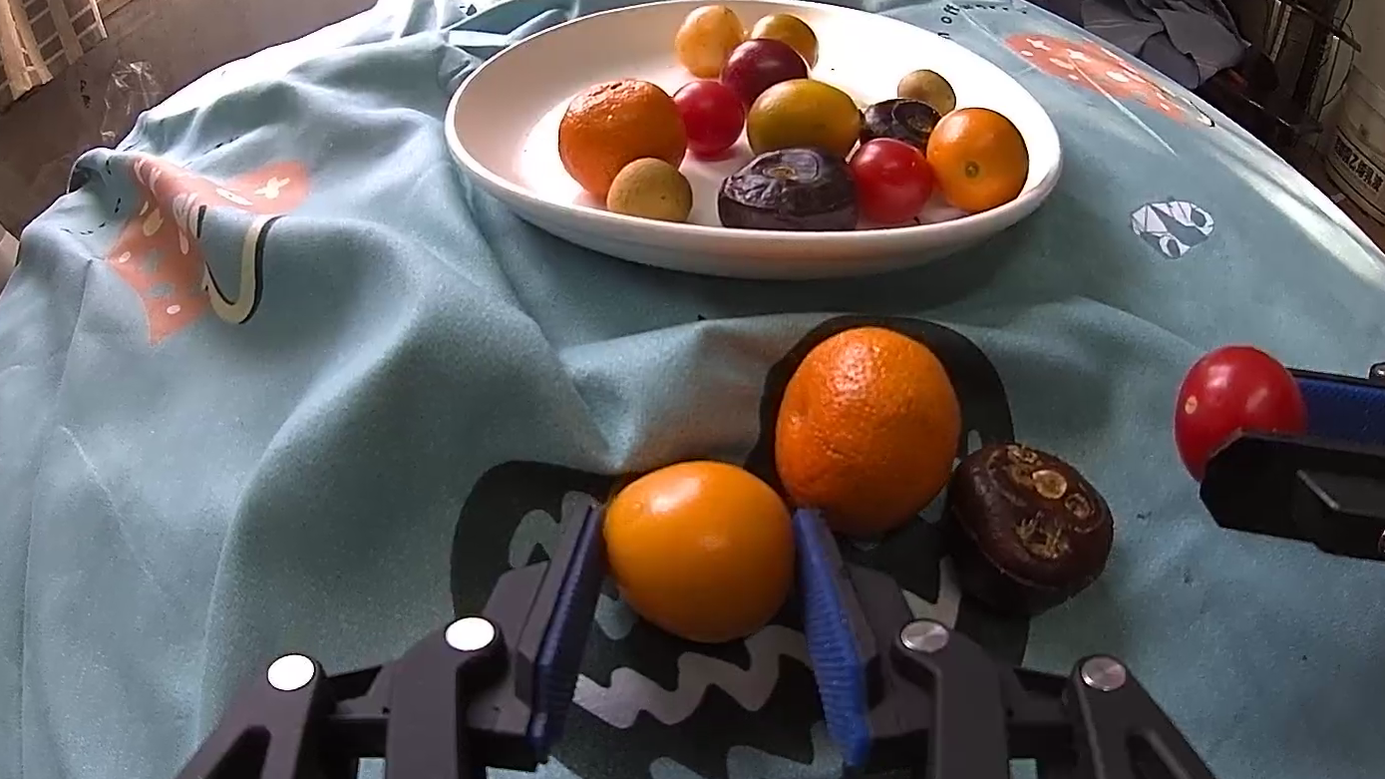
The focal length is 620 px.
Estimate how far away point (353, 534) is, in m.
0.122
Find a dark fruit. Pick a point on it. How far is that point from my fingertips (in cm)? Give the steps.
Where the fingertips would meet: at (694, 523), depth ≈ 13.1 cm
Dark fruit: at (786, 188), depth ≈ 17.3 cm
Forward = object depth - fingertip depth = 17.3 - 13.1 = 4.2 cm
Right of the fingertips ≈ 2.7 cm
Down from the fingertips ≈ -8.6 cm
Total distance = √(forward² + right² + down²) = √(4.2² + 2.7² + (-8.6)²) = 9.9 cm
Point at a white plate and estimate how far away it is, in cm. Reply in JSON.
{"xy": [504, 115], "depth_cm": 24.7}
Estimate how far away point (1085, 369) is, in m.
0.153
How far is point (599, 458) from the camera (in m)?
0.136
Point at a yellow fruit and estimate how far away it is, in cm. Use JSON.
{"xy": [803, 111], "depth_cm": 20.0}
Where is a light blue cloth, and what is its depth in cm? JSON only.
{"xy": [282, 485], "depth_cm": 11.7}
